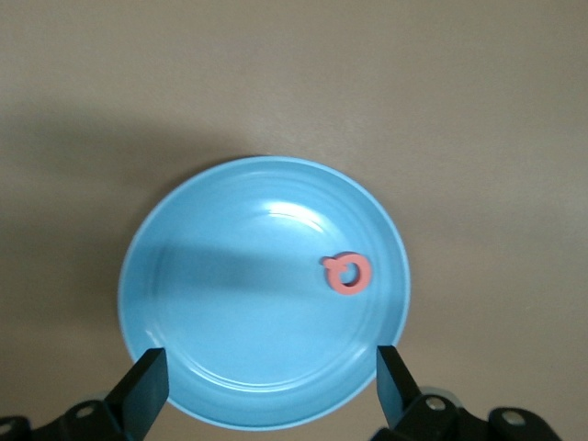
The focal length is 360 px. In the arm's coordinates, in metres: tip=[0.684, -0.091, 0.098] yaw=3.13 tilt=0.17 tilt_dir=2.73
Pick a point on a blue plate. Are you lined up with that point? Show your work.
Blue plate: pixel (227, 285)
Spot straight below the gripper: (258, 282)
Gap right in the picture ~ -0.022 m
Gap up in the picture ~ 0.000 m
Picture right, in the arm's axes = (cos(yaw), sin(yaw)) = (cos(3.13), sin(3.13)) = (-1.000, 0.012)
Picture up, in the arm's axes = (-sin(yaw), cos(yaw)) = (-0.012, -1.000)
Move = gap right * picture right + gap up * picture up = -0.022 * (-1.000, 0.012) + 0.000 * (-0.012, -1.000) = (0.022, 0.000) m
Target = tip + move = (0.684, -0.091) + (0.022, 0.000) = (0.706, -0.091) m
Distance to move = sqrt(0.022**2 + 0.000**2) = 0.022 m
Lined up (within 0.02 m)? 0.022 >= 0.02, so no
